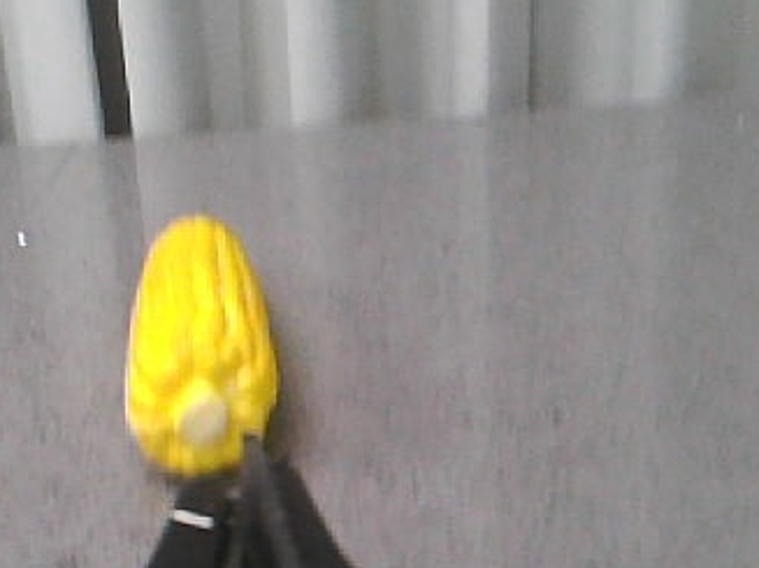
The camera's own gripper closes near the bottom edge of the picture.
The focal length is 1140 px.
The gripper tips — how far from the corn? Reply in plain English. The corn is located 229 mm from the end effector's fingertips.
